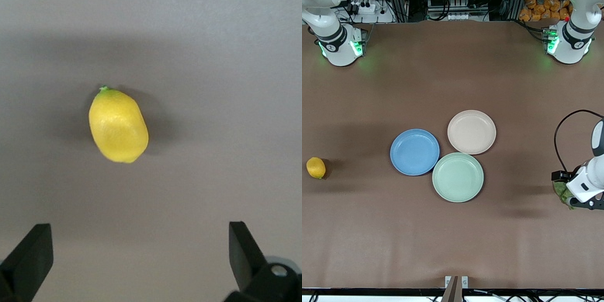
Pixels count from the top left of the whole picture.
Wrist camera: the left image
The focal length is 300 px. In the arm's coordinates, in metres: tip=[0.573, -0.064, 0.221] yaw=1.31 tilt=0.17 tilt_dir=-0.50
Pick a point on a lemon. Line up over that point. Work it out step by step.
Lemon: at (118, 125)
Where the gripper would land: (158, 114)
Offset right in the picture ≈ -0.040 m
Offset up in the picture ≈ 0.003 m
Picture right, in the arm's axes = (cos(yaw), sin(yaw)) = (cos(1.31), sin(1.31)) = (0.258, 0.966)
Picture up, in the arm's axes = (-sin(yaw), cos(yaw)) = (-0.966, 0.258)
Move = offset right × picture right + offset up × picture up = -0.040 × (0.258, 0.966) + 0.003 × (-0.966, 0.258) = (-0.013, -0.038) m
Goal = tip + move = (0.573, -0.064) + (-0.013, -0.038) = (0.560, -0.102) m
Distance to move = √((-0.013)² + (-0.038)²) = 0.040 m
Lined up to begin with (within 0.02 m)? 0.040 ≥ 0.02, so no
